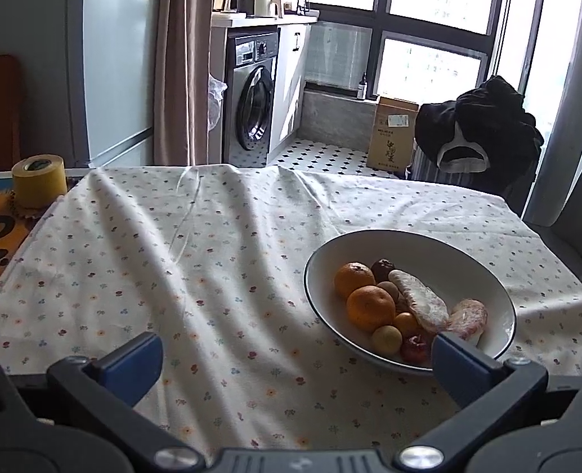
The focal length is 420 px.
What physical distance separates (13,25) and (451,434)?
4.181ft

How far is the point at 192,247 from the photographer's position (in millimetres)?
466

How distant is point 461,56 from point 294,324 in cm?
287.5

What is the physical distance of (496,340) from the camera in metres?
0.34

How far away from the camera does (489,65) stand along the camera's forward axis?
8.133 feet

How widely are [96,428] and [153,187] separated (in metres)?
0.55

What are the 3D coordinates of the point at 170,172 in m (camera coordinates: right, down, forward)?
(-0.189, -0.101, 0.635)

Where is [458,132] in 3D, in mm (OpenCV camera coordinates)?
(559, -348, 1293)

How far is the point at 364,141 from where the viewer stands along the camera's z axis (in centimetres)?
288.2

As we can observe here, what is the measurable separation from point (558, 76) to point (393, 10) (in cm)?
149.7

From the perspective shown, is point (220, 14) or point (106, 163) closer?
point (106, 163)

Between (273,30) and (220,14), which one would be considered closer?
(220,14)

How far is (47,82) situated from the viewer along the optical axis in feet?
3.00

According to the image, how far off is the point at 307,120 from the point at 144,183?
2.58 meters

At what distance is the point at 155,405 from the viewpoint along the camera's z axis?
286mm

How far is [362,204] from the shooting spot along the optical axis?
0.60 meters

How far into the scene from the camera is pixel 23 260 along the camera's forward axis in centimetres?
38.9

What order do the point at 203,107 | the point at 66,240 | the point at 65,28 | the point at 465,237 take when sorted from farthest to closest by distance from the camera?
the point at 203,107
the point at 65,28
the point at 465,237
the point at 66,240

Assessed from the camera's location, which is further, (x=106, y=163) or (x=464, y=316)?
(x=106, y=163)

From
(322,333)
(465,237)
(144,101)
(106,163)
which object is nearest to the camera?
(322,333)

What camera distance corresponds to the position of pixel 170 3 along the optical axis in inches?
43.93

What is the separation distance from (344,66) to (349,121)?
452 millimetres

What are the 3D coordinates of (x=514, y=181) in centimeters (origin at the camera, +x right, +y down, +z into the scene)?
(75.2, -18.7, 126.2)
